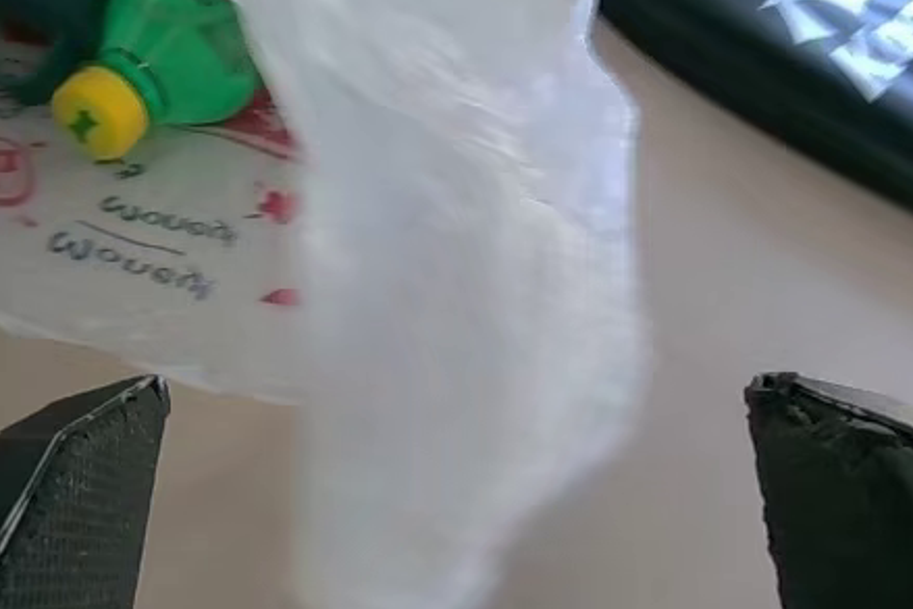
the yellow cap, width

28 millimetres

